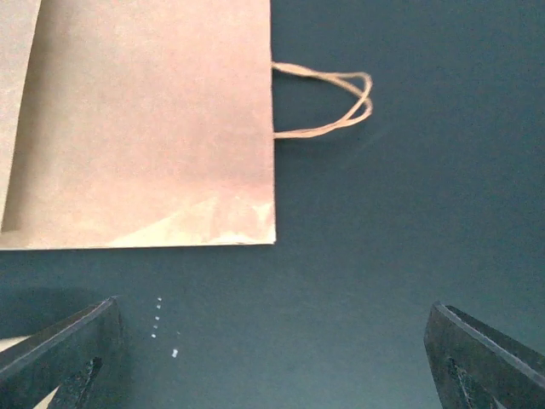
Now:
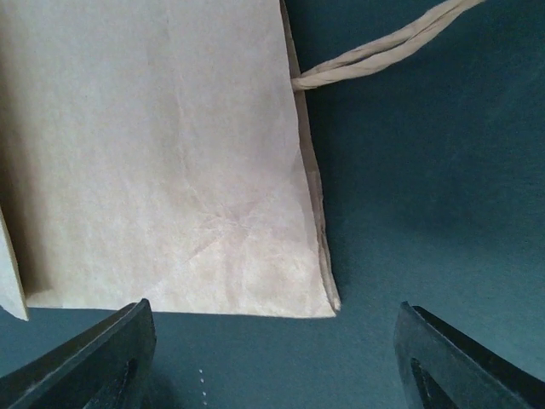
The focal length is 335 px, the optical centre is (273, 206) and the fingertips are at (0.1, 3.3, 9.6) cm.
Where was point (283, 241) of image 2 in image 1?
[256, 200]
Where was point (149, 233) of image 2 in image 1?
[159, 190]
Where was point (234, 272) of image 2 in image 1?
[220, 216]
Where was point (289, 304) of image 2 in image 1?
[252, 233]
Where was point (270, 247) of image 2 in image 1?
[247, 203]
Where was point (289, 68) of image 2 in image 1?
[272, 127]
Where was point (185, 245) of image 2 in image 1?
[185, 199]
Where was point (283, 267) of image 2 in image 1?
[253, 214]
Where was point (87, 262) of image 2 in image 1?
[80, 209]
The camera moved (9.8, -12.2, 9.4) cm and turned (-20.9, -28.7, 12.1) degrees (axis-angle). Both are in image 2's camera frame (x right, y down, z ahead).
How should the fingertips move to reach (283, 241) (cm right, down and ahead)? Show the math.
Same point in image 1: (256, 200)
Lens distortion: small
Without the rotation = (256, 200) rotated by (20.9, 28.7, -12.1) degrees = (425, 45)
Disparity in y = 45 - 241 = -196 px
Pixels from centre = 45 - 206 = -161 px
Depth = (focal length * move down - pixels from centre * move ahead) / disparity = (335 * (-12.2) - (-161) * 9.4) / (-196) = (-4087 - (-1513.4)) / (-196) = -2573.6 / (-196) = 13.1 cm
Right of the camera = (x - centre x) * depth / focal length = (283 - 273) * 13.1 / 335 = 0.4 cm
Down from the camera = (y - centre y) * depth / focal length = (241 - 206) * 13.1 / 335 = 1.4 cm
From the fingertips = (right, down, depth) - fingertips = (0.4, 1.4, 13.1) - (0.1, 3.3, 9.6) = (0.3, -1.9, 3.5) cm
Between the fingers? no
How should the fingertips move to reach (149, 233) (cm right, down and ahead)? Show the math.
Same point in image 1: (159, 190)
Lens distortion: small
Without the rotation = (159, 190) rotated by (20.9, 28.7, -12.1) degrees = (316, 69)
Disparity in x = 316 - 149 = 167 px
Pixels from centre = 316 - 273 = 43 px
Depth = (focal length * move right - pixels from centre * move ahead) / disparity = (335 * 9.8 - 43 * 9.4) / 167 = (3283 - 404.2) / 167 = 2878.8 / 167 = 17.2 cm
Right of the camera = (x - centre x) * depth / focal length = (149 - 273) * 17.2 / 335 = -6.4 cm
Down from the camera = (y - centre y) * depth / focal length = (233 - 206) * 17.2 / 335 = 1.4 cm
From the fingertips = (right, down, depth) - fingertips = (-6.4, 1.4, 17.2) - (0.1, 3.3, 9.6) = (-6.5, -1.9, 7.6) cm
Between the fingers? no
